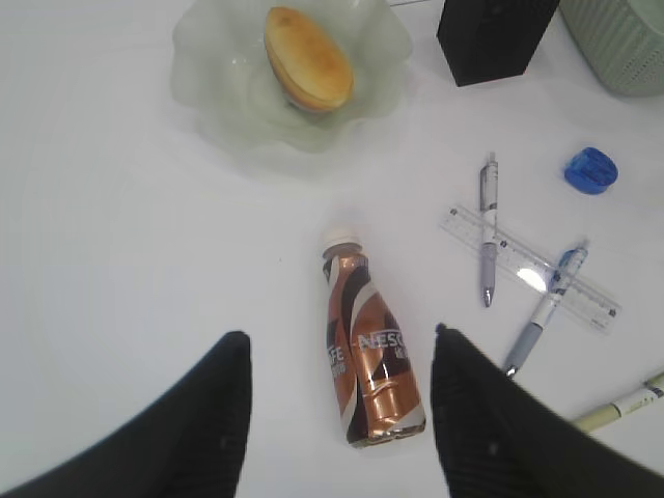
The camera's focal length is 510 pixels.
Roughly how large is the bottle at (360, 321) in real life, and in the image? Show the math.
Real span ≈ 15.7 cm
Edges: (339, 232), (388, 440)
Span in the image = √((388 − 339)² + (440 − 232)²) = 214 px
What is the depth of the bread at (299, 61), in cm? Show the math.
Real span ≈ 6.0 cm
Edges: (277, 77), (332, 40)
Span in the image = √((332 − 277)² + (77 − 40)²) = 66 px
Distance = focal length × real span ÷ span in the image = 510 × 6.0 ÷ 66 = 46.4 cm
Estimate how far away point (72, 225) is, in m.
0.449
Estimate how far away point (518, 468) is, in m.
0.070
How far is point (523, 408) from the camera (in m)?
0.084
